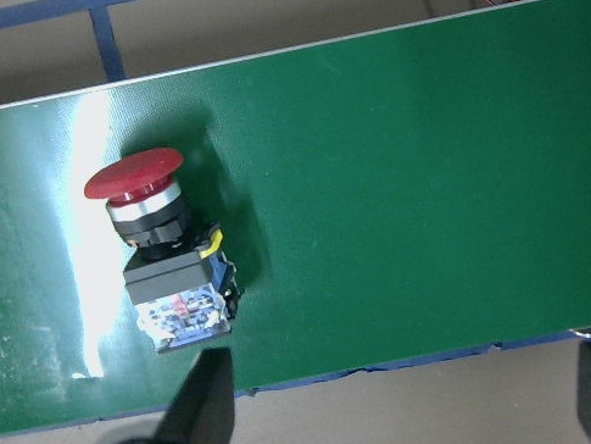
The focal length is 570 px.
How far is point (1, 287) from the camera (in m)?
0.254
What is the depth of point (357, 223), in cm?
25.0
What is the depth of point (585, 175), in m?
0.247
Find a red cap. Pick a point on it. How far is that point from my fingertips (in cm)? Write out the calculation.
Where the fingertips would meet: pixel (401, 355), depth ≈ 16.0 cm
Red cap: pixel (135, 176), depth ≈ 21.6 cm
Forward = object depth − fingertip depth = 21.6 − 16.0 = 5.6 cm
Right of the fingertips ≈ -9.7 cm
Down from the fingertips ≈ -4.8 cm
Straight-line distance = √(forward² + right² + down²) = √(5.6² + (-9.7)² + (-4.8)²) = 12.2 cm
